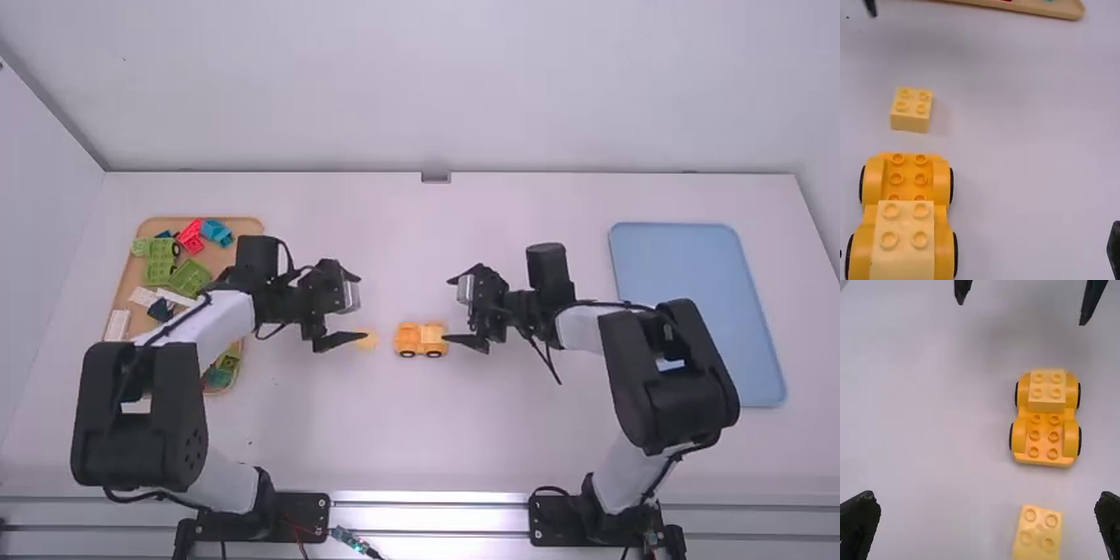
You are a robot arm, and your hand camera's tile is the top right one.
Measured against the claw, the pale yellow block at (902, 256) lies left.
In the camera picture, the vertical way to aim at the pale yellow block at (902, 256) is down.
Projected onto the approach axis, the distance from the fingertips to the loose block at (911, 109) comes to 15 cm.
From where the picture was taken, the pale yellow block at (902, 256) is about 14 cm away.
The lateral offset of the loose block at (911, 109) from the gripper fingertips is 5 cm to the left.
